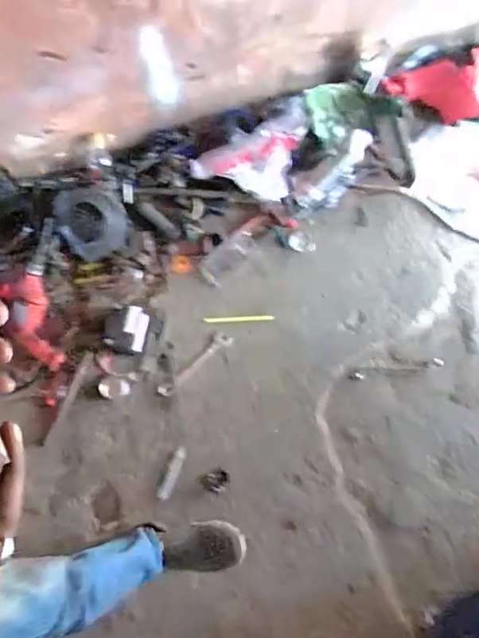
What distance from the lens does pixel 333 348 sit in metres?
1.296

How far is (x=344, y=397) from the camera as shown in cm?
127.1

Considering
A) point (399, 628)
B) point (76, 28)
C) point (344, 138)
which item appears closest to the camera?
point (76, 28)

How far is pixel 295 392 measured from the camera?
1.275m

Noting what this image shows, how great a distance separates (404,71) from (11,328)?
49.86 inches

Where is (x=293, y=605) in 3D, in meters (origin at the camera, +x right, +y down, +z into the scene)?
(0.126, 0.676, 1.180)

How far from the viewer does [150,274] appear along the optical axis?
132.2 centimetres

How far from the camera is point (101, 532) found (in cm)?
121.6

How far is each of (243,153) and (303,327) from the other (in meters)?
0.467

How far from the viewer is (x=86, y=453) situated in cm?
124.8

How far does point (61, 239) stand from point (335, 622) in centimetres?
112.5

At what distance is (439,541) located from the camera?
1.205m

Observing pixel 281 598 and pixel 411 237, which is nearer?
pixel 281 598

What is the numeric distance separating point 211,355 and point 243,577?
1.762ft

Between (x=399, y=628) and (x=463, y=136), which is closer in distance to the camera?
(x=399, y=628)

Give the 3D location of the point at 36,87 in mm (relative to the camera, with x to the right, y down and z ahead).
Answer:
(-424, -483, 1044)

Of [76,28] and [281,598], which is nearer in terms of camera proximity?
[76,28]

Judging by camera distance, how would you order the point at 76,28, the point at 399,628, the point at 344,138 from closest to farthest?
the point at 76,28 < the point at 399,628 < the point at 344,138

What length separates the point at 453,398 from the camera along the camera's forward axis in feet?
4.296

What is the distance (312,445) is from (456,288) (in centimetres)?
57.4

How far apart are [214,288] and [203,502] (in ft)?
1.784

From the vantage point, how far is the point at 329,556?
120.5 cm

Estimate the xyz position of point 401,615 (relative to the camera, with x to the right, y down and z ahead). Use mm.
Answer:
(368, 673, 1138)
